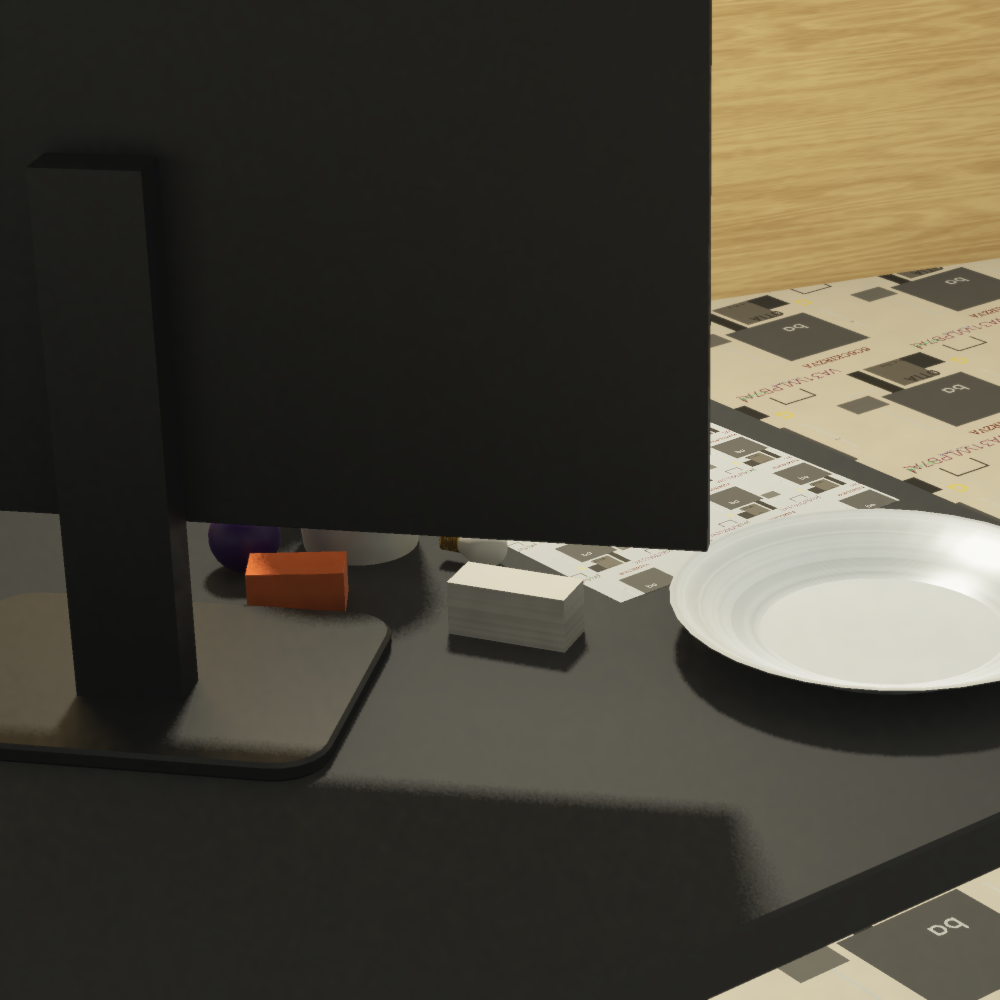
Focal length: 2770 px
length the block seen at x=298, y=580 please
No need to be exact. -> 5 centimetres
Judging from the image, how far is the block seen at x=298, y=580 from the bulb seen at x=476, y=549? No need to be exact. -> 10 centimetres
